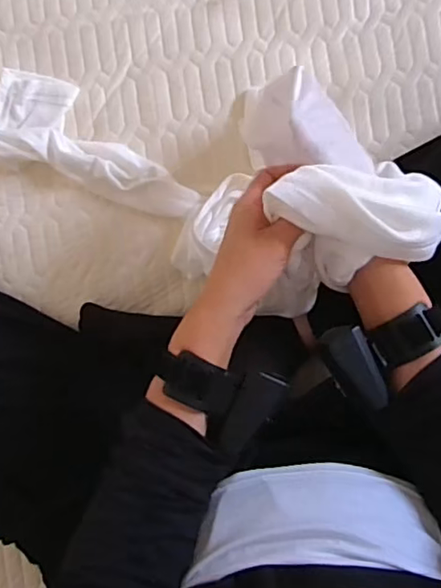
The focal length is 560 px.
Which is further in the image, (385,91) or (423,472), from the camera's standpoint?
(385,91)

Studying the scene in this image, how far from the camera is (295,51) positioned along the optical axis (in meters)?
0.602

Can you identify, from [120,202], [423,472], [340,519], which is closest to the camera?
[340,519]

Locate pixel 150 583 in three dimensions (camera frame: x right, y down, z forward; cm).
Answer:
(-4.7, 19.7, 36.9)

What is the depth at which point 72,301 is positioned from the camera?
1.953ft

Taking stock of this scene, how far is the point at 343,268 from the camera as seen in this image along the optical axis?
0.430 meters

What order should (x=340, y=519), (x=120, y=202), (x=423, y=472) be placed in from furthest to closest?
(x=120, y=202) > (x=423, y=472) > (x=340, y=519)

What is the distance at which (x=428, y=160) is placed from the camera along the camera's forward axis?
534 mm

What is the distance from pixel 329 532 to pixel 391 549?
0.044 m

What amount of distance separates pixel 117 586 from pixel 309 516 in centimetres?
14.1

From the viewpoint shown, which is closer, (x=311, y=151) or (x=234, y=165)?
(x=311, y=151)

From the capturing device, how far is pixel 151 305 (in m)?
0.598

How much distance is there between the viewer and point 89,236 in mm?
599

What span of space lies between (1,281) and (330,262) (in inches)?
14.28

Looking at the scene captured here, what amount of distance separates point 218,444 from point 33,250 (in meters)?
0.313

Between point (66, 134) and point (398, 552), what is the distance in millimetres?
501

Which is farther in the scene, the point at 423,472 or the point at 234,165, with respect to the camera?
the point at 234,165

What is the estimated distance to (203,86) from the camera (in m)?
0.604

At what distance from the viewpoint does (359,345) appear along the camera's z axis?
1.388 feet

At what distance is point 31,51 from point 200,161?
217 millimetres

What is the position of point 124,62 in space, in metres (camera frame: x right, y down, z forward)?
(-0.102, -0.248, 0.610)

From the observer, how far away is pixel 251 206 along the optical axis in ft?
1.399

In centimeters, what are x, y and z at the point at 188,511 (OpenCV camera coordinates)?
(-2.4, 16.0, 40.3)
